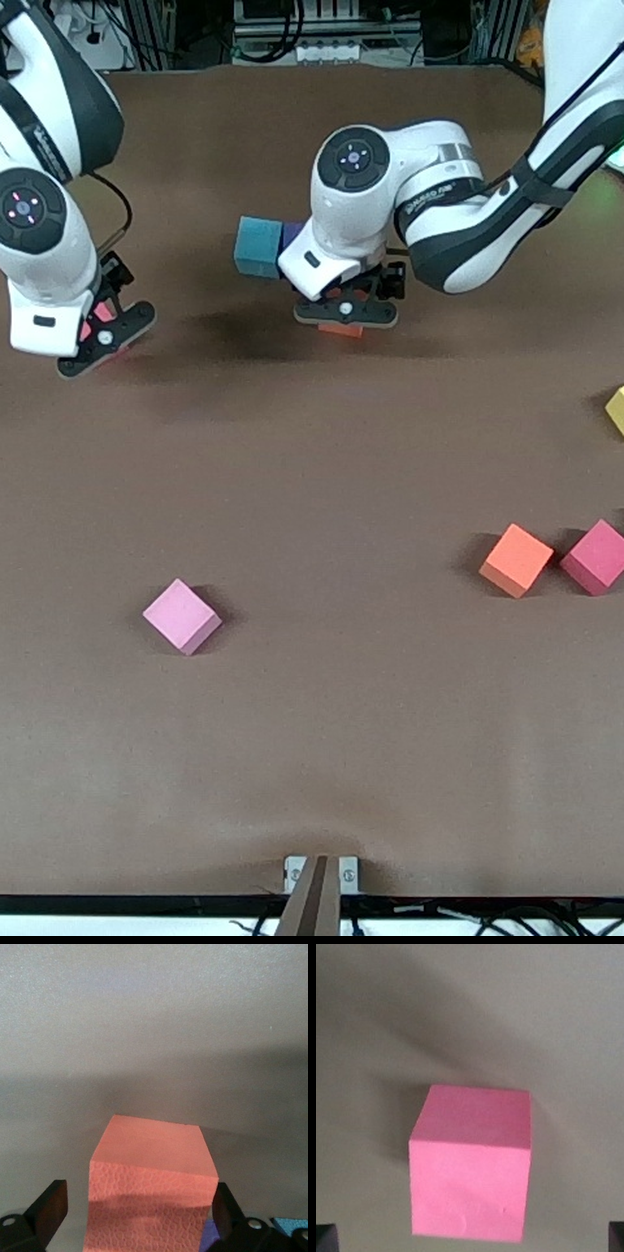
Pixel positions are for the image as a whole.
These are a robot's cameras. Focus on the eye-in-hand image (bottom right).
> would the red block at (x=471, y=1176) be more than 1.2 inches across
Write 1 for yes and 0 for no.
1
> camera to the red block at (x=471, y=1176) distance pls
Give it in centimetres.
22 centimetres
